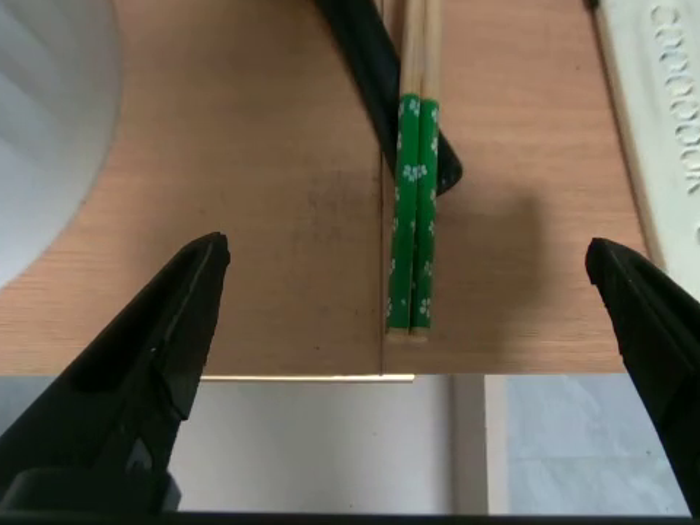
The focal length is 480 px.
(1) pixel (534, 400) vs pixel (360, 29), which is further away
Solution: That's pixel (534, 400).
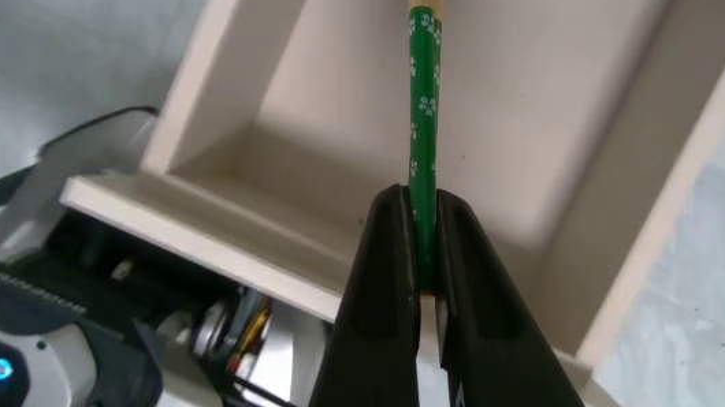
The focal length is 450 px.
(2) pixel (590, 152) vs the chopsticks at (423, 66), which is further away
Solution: That's pixel (590, 152).
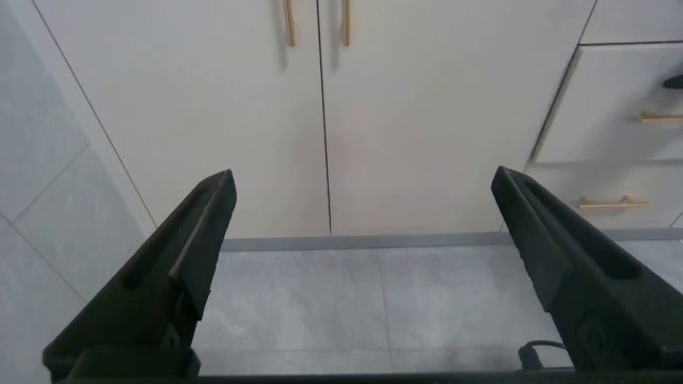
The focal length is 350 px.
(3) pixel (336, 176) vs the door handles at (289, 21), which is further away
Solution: That's pixel (336, 176).
